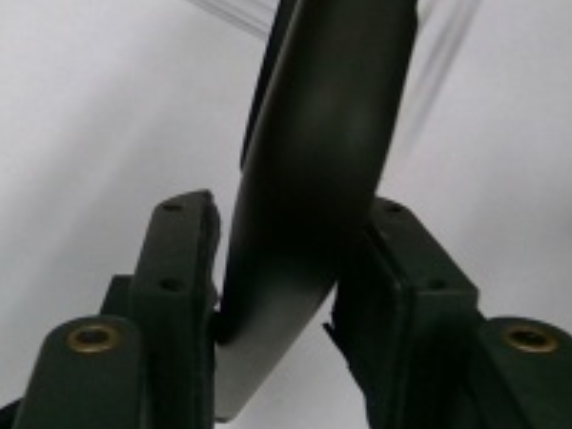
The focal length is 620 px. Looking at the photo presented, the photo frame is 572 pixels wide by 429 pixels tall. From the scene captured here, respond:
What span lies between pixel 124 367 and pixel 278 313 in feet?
0.08

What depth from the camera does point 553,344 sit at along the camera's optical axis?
0.08 meters

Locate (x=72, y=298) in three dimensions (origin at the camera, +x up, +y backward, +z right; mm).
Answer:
(-34, -241, -85)

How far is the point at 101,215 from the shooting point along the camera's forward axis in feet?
0.85

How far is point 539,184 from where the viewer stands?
0.32 metres

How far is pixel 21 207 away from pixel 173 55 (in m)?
0.10

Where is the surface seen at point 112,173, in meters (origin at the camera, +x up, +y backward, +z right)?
(0.018, -0.267, -0.076)

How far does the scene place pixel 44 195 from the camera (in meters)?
0.26

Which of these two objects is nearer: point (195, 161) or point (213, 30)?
point (195, 161)

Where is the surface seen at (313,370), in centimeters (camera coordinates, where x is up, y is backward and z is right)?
(-6.4, -25.3, 1.1)

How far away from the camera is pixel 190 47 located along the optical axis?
0.997 feet

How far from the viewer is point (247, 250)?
0.08 metres

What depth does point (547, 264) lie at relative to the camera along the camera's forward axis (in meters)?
0.30

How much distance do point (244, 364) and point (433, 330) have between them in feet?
0.10

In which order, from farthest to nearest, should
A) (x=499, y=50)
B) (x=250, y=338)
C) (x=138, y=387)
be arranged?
(x=499, y=50)
(x=250, y=338)
(x=138, y=387)

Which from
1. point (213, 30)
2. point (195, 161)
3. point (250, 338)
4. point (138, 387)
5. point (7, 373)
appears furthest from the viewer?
point (213, 30)

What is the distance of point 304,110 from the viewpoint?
67 millimetres

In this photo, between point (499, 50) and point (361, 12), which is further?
point (499, 50)

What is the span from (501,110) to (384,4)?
0.945 feet

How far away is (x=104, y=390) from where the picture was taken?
0.07 meters

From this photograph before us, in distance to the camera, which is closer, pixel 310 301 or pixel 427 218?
pixel 310 301

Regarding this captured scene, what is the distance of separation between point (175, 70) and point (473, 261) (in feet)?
0.55

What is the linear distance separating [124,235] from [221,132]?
68mm
